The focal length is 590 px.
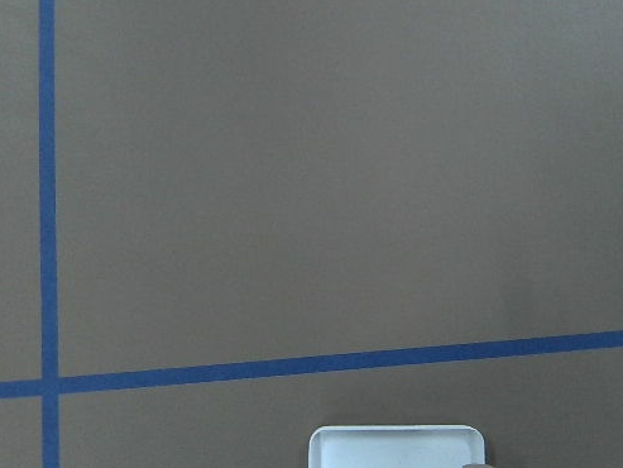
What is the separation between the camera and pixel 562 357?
36.5 centimetres

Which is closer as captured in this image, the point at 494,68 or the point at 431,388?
the point at 431,388

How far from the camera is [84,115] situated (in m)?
0.389

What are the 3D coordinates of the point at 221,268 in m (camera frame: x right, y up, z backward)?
(-0.057, -0.022, -0.375)

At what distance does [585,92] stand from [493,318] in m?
0.164

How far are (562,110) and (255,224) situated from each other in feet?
0.712

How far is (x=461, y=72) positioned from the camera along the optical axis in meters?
0.388

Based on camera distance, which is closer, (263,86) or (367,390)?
(367,390)

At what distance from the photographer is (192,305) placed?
1.224 feet

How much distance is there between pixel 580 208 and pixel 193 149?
0.255 metres

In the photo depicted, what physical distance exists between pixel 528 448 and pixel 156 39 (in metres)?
0.355

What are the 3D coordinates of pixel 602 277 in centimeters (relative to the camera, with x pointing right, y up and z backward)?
(18.7, -2.8, -37.0)

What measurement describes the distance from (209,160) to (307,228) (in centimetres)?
7.8

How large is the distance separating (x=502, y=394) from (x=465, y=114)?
181 mm

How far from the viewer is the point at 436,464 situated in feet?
1.172

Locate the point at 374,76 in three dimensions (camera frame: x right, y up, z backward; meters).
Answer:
(0.042, 0.105, -0.389)

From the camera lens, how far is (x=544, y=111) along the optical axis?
1.259ft

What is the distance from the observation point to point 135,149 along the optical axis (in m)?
0.385

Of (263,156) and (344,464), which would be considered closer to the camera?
(344,464)

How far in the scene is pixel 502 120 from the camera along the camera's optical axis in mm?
384

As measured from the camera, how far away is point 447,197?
0.378 meters
